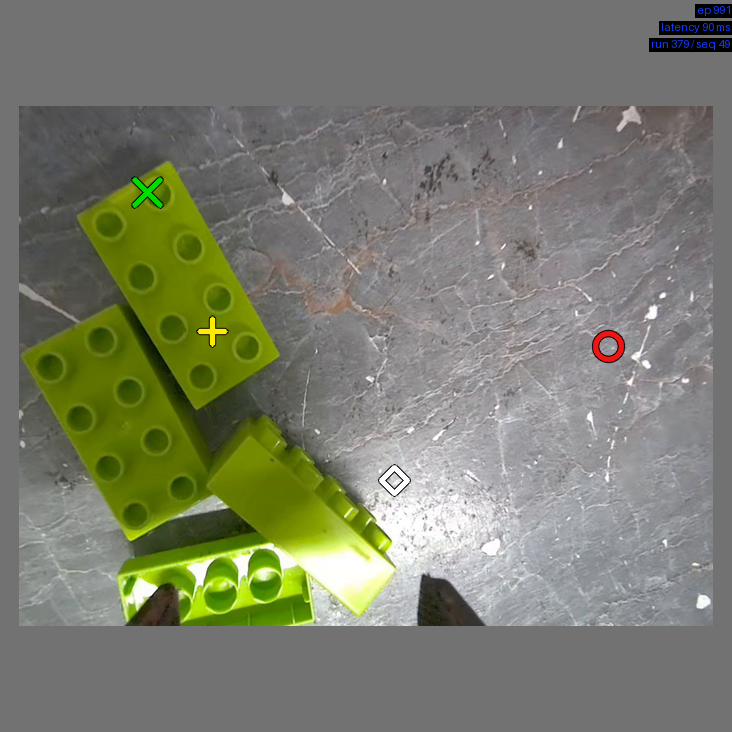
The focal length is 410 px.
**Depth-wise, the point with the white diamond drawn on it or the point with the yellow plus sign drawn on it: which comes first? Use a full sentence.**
Of the point with the white diamond drawn on it and the point with the yellow plus sign drawn on it, the lower depth value goes to the point with the yellow plus sign drawn on it.

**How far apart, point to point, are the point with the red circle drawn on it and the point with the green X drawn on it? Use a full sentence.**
The Euclidean distance from the point with the red circle drawn on it to the point with the green X drawn on it measures 7.2 in.

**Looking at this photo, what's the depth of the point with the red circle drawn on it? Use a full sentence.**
The point with the red circle drawn on it sits 7.4 in from the camera.

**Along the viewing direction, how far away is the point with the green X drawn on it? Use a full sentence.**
The range from the camera to the point with the green X drawn on it is 4.5 in.

